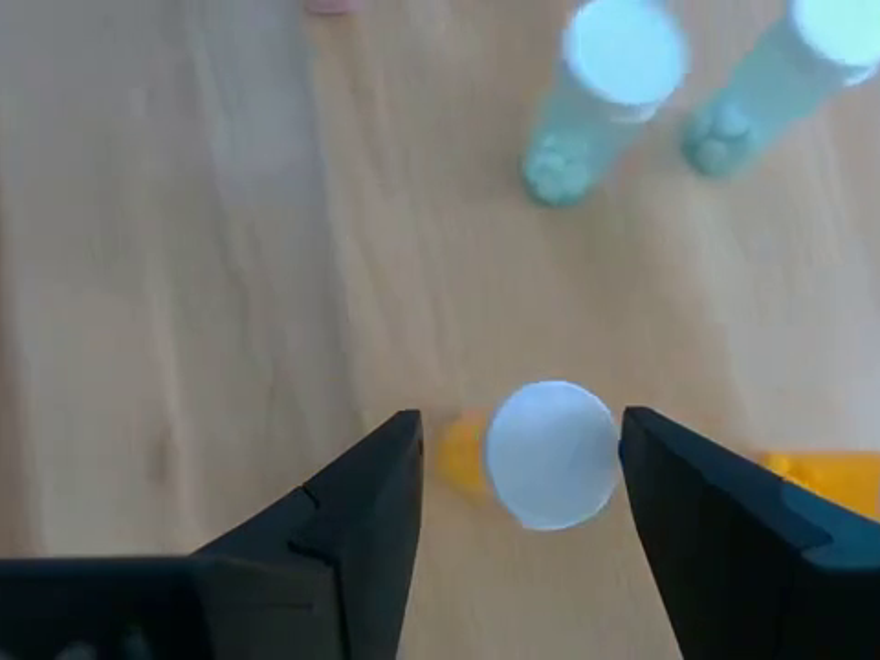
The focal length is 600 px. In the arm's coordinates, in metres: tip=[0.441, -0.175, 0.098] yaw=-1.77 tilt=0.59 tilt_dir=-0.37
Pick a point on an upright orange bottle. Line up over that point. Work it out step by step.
Upright orange bottle: pixel (547, 455)
Where the gripper would land: (534, 431)
Error right in the picture ≈ 0.001 m
Error up in the picture ≈ -0.005 m
Picture right, in the arm's axes = (cos(yaw), sin(yaw)) = (cos(-1.77), sin(-1.77)) = (-0.198, -0.980)
Picture up, in the arm's axes = (-sin(yaw), cos(yaw)) = (0.980, -0.198)
Move = error right * picture right + error up * picture up = 0.001 * (-0.198, -0.980) + (-0.005) * (0.980, -0.198) = (-0.005, 0.000) m
Target = tip + move = (0.441, -0.175) + (-0.005, 0.000) = (0.436, -0.175) m
Distance to move = sqrt((-0.005)^2 + 0.000^2) = 0.005 m
Lined up already (within 0.02 m)? 0.005 < 0.02, so yes
